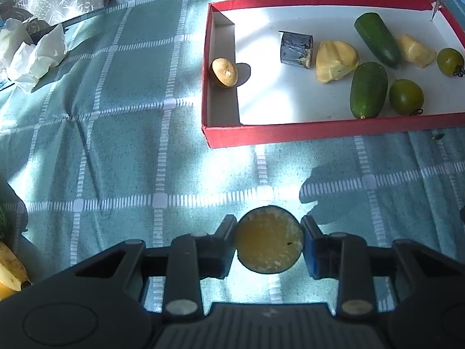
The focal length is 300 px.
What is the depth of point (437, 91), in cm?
29.5
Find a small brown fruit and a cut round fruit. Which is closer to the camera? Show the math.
Small brown fruit: at (223, 72), depth ≈ 27.7 cm
Cut round fruit: at (269, 240), depth ≈ 12.8 cm
Depths: 12.8 < 27.7
Closer to the camera: cut round fruit
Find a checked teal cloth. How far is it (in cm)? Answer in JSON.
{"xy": [127, 118], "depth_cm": 28.1}
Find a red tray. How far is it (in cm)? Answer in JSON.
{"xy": [343, 131], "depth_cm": 25.4}
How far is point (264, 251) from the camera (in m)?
0.127
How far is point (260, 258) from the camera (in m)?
0.127
